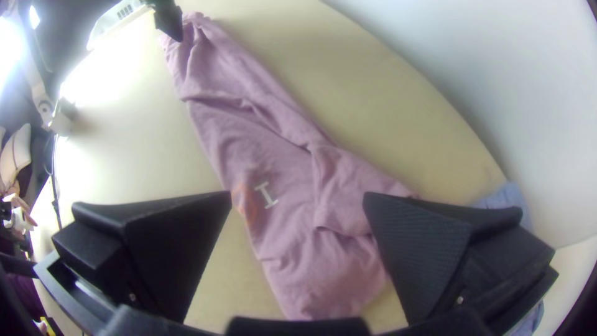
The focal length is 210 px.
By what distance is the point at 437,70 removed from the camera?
465mm

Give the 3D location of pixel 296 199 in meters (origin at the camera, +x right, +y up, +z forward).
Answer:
(-0.003, -0.068, 0.249)

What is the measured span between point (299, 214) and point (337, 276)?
8.9 centimetres

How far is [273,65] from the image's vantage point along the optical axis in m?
0.332

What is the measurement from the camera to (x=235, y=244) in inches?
8.76

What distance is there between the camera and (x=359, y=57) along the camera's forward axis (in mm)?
348

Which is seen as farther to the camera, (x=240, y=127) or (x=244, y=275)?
(x=240, y=127)

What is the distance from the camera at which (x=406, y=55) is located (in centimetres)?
52.7

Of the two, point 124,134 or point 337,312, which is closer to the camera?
point 337,312

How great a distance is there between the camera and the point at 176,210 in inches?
2.37

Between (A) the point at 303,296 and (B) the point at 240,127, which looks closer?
(A) the point at 303,296

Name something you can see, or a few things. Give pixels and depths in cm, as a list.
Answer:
- shirt (293, 181): 25.7 cm

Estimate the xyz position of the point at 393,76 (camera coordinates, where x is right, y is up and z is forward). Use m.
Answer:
(0.164, 0.114, 0.334)

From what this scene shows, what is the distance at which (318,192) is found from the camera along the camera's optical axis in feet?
0.783

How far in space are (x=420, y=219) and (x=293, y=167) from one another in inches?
8.32

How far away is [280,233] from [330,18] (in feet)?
1.348

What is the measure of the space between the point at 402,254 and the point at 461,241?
0.112ft

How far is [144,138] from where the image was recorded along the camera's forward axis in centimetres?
27.2
